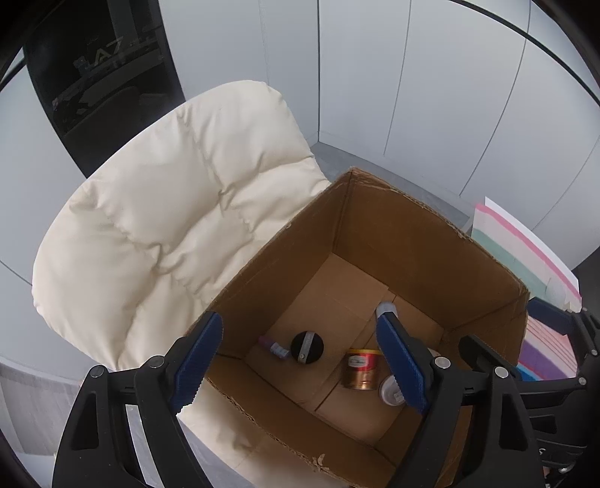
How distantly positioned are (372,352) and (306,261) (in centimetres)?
16.9

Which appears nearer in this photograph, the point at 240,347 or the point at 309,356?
the point at 240,347

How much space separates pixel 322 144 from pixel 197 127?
46.94 inches

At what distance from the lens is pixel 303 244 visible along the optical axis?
29.2cm

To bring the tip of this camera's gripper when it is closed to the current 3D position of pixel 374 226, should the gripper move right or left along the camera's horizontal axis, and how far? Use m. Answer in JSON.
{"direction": "right", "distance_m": 0.111}

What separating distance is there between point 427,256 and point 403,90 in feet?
3.03

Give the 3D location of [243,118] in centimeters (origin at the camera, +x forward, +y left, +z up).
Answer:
(31.0, 8.4, 21.0)

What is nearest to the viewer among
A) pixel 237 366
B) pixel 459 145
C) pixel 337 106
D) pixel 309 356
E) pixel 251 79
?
pixel 237 366

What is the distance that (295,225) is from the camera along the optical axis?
0.779ft

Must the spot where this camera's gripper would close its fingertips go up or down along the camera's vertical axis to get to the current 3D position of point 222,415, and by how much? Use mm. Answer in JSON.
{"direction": "down", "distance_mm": 178}

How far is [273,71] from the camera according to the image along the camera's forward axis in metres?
0.73

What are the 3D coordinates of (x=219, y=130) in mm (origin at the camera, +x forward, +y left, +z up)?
(301, 119, 187)

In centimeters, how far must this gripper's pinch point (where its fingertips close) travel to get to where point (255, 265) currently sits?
9.5

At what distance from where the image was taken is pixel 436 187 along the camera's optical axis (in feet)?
3.41

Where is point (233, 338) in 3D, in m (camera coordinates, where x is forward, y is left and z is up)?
(0.273, 0.081, -0.108)

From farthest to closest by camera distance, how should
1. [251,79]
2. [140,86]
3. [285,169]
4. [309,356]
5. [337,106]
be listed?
[337,106] > [251,79] > [140,86] > [285,169] > [309,356]

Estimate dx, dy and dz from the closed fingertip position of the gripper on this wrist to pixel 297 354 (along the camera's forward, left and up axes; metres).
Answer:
(0.217, 0.000, -0.128)

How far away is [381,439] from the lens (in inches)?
10.96

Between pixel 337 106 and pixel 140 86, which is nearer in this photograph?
pixel 140 86

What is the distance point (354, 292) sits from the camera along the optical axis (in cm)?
40.7

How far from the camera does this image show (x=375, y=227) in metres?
0.32

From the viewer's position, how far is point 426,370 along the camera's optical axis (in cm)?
6.6

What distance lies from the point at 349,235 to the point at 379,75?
925 millimetres

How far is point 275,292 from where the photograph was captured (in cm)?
30.3

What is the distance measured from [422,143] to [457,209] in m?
0.41

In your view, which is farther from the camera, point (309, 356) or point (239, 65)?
point (239, 65)

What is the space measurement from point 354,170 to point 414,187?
105.6cm
